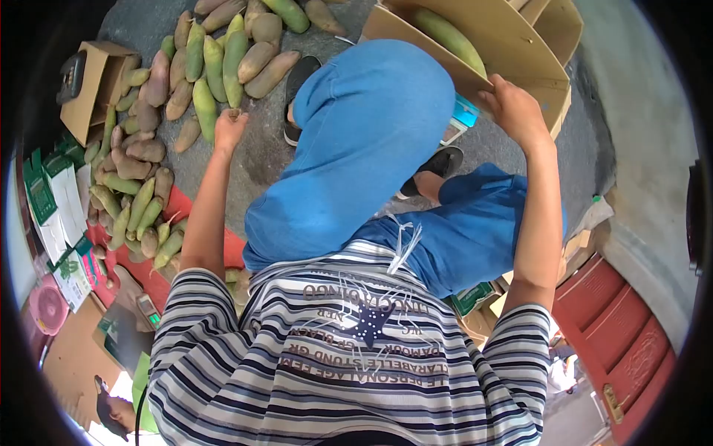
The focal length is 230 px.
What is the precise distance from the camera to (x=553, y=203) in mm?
211

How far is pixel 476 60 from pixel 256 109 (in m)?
0.557

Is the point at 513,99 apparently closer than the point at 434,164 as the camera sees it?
Yes

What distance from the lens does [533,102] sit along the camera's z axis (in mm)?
204

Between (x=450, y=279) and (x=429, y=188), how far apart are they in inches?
9.85

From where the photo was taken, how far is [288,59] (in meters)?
0.446

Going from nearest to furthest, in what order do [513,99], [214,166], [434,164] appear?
[513,99]
[214,166]
[434,164]

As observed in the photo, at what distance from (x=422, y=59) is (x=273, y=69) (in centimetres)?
46.2

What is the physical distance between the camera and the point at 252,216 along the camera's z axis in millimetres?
346

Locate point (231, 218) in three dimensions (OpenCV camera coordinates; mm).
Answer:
(-417, 1, 691)

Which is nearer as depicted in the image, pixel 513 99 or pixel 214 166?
pixel 513 99

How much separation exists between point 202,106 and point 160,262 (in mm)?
562

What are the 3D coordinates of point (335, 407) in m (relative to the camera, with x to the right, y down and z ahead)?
(-0.015, 0.144, 0.130)

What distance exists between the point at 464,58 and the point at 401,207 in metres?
0.361

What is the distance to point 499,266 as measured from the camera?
0.317m

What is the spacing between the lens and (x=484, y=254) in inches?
12.69

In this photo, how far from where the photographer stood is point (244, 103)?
0.519 m

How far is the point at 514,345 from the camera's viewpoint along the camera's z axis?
189 mm

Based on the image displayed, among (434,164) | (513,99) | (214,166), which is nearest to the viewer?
(513,99)

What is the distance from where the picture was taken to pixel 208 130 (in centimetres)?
49.6

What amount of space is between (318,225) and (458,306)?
24.73 inches

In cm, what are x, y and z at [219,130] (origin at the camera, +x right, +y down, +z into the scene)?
(-26.3, -16.9, 36.3)
